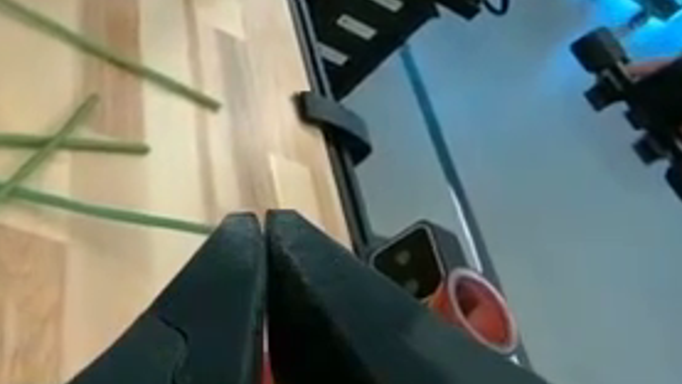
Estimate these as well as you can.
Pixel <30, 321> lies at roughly 0.3 meters from the camera.
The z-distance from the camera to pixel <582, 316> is 2.6 meters.
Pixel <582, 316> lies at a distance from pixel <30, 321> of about 2.5 meters.
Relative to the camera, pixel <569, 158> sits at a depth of 3.3 meters.
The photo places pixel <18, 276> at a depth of 0.3 meters.
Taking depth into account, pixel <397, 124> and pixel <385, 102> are 0.1 meters apart.
